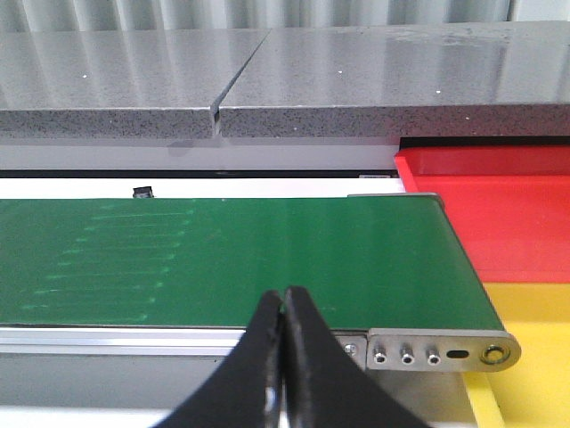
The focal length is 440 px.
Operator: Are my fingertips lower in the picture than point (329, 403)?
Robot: no
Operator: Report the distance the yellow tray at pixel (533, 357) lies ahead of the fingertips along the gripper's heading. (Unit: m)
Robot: 0.151 m
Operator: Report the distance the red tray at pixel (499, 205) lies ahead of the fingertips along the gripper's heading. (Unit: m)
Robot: 0.355 m
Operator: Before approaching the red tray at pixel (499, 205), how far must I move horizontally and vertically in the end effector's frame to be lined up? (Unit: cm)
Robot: 23.2 cm to the right, 10.0 cm down
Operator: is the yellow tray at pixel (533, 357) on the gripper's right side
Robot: yes
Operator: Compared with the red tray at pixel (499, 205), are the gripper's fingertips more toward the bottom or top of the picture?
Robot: bottom
